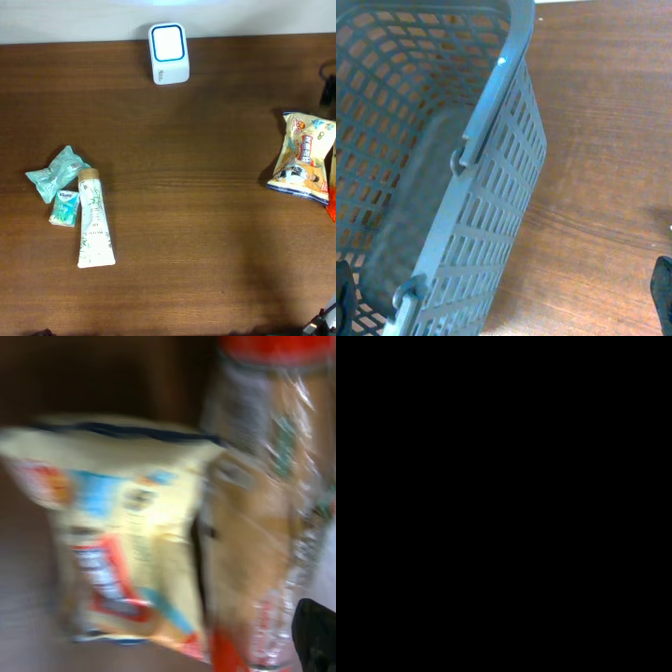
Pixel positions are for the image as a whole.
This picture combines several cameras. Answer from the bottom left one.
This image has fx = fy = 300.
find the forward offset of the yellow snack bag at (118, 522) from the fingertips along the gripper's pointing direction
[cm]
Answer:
Something like 7.0 cm.
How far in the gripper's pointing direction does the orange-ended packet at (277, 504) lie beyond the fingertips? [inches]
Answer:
Roughly 2.1 in.
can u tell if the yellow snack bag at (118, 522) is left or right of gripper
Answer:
Easy: left.
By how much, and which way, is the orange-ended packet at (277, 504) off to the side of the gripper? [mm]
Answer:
61 mm right, more or less.
